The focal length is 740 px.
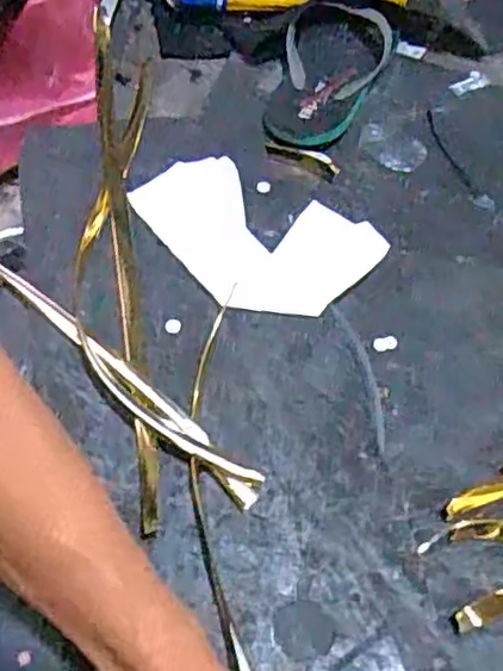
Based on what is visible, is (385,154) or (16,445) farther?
(385,154)

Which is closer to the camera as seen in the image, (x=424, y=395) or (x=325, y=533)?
(x=325, y=533)

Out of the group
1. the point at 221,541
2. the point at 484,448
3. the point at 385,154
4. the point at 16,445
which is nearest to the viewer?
the point at 16,445

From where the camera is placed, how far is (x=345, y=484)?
539 millimetres

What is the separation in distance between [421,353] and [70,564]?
0.363 metres

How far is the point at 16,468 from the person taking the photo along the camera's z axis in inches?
13.08

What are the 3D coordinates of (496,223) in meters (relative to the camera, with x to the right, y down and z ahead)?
(0.228, -0.105, 0.677)

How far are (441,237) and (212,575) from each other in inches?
13.92

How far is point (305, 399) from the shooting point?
22.41 inches

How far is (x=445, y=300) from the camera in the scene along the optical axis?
642mm

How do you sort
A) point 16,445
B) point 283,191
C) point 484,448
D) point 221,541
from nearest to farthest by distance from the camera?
point 16,445 < point 221,541 < point 484,448 < point 283,191

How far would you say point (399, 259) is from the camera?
2.159 ft

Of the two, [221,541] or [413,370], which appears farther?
[413,370]

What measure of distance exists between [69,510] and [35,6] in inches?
20.52

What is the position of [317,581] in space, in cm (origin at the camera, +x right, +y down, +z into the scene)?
(4.5, 16.4, 51.6)

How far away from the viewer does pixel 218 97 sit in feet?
2.406

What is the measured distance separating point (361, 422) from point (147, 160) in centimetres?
30.0

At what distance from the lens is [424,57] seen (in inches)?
31.37

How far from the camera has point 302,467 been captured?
1.784 ft

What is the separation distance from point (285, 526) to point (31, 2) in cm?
51.7

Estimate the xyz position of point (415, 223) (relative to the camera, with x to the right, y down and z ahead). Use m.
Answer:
(0.152, -0.105, 0.677)

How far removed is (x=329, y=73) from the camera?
0.735m

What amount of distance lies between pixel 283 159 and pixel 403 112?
155 mm
